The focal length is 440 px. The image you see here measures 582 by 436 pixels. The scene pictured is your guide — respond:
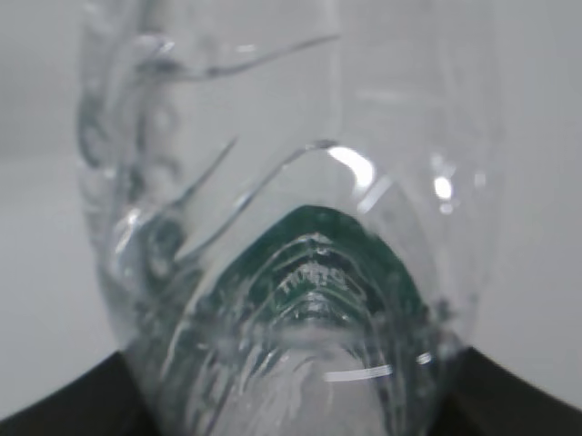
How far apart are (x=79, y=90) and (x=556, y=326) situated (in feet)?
1.239

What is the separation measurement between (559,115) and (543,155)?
0.106 ft

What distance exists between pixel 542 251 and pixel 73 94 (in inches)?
14.12

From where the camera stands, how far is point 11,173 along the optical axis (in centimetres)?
31.4

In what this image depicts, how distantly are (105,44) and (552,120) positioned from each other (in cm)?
33.1

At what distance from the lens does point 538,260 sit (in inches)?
12.83

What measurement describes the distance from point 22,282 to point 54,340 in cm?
7.8

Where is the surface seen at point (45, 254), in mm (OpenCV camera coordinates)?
(-199, 43, 361)

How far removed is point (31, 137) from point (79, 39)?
0.078 metres

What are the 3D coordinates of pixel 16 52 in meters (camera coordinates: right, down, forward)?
(-0.179, -0.097, 0.292)

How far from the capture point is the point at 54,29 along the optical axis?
0.310 meters

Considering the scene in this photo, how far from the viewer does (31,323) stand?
0.370 m

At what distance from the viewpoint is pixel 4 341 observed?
0.350 meters

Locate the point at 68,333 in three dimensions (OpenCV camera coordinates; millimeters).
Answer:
(-206, 121, 413)

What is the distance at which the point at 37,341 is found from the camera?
0.381m

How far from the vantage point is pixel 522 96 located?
1.134 ft

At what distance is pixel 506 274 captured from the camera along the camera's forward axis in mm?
331

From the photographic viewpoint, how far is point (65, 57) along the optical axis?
32.4 cm
